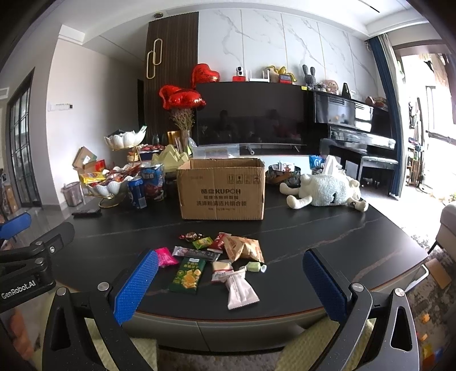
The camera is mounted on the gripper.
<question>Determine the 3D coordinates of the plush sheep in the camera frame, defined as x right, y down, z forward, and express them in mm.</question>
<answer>(318, -23, 531)</answer>
